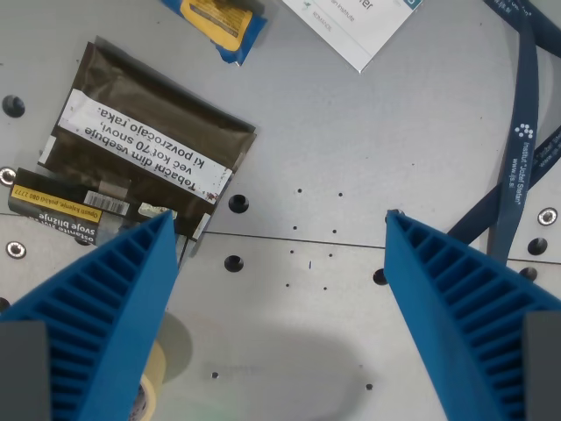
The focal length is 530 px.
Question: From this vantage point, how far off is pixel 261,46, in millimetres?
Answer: 413 millimetres.

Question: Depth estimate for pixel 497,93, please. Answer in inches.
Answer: 16.9 inches.

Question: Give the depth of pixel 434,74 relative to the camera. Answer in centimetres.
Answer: 42.3 centimetres.

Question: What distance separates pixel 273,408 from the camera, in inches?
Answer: 22.2 inches.

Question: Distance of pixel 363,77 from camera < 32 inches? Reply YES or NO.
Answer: YES.

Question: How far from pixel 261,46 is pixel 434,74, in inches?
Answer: 5.4 inches.

